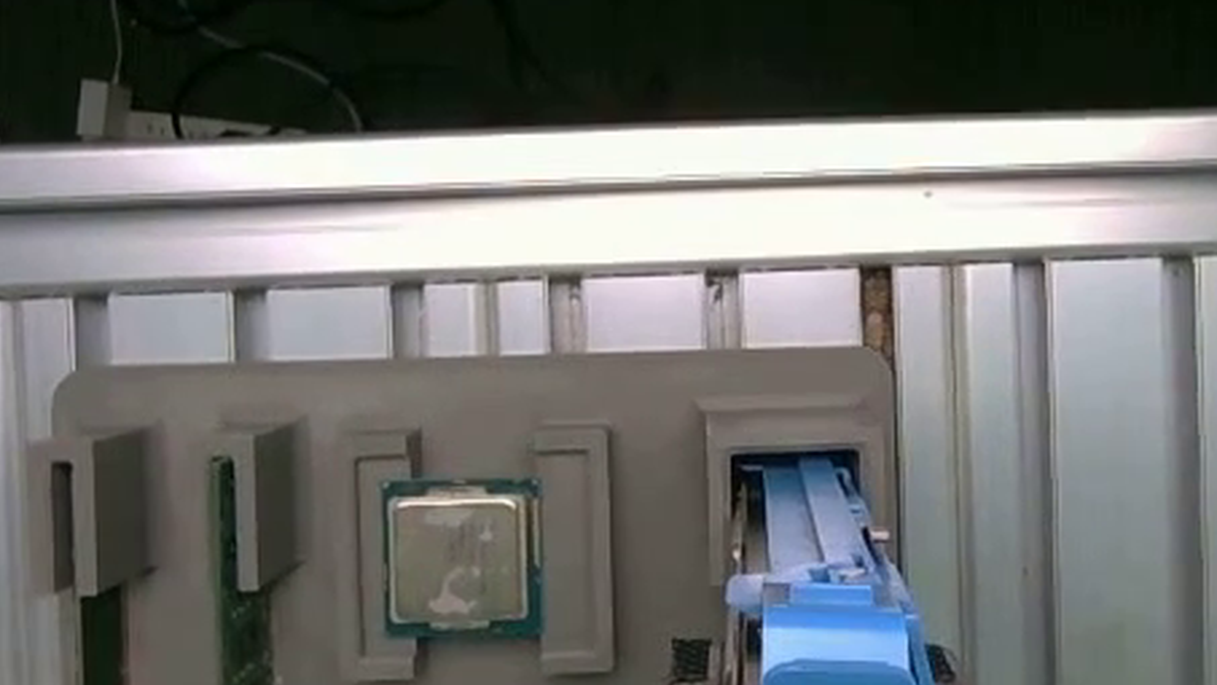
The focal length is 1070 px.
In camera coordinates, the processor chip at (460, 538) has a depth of 25 centimeters.
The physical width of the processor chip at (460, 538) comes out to 3 centimeters.
